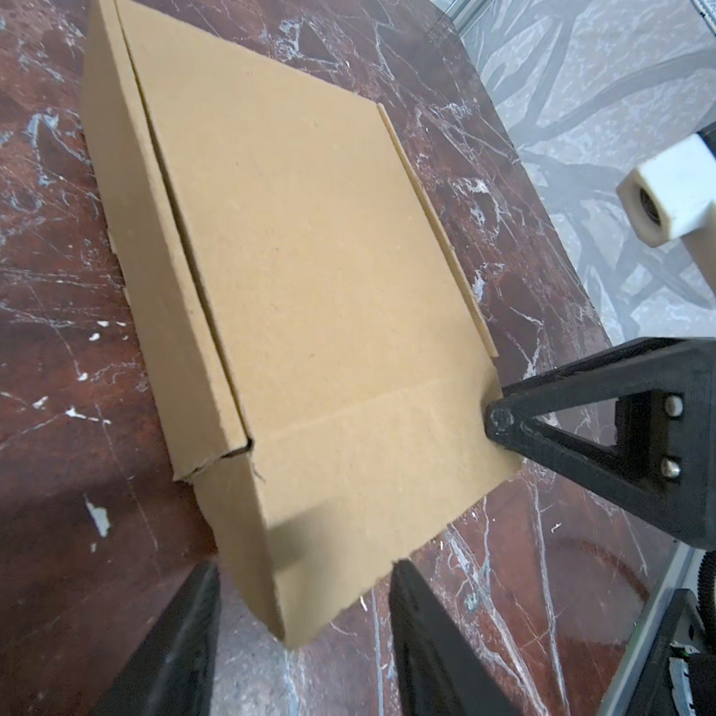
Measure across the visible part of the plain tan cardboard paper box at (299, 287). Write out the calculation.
Real size: about 19.8 cm
Endpoints: (232, 44), (380, 576)
Apparent size = sqrt((380 - 232)^2 + (576 - 44)^2) = 552 px
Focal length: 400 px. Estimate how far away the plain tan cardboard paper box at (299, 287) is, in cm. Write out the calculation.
Depth = focal length * real size / apparent size = 400 * 19.8 / 552 = 14.3 cm
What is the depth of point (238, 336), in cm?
12.0
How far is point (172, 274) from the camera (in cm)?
12.0
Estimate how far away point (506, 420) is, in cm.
17.7
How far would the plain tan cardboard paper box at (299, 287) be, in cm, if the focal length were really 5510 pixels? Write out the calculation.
Depth = focal length * real size / apparent size = 5510 * 19.8 / 552 = 197.6 cm
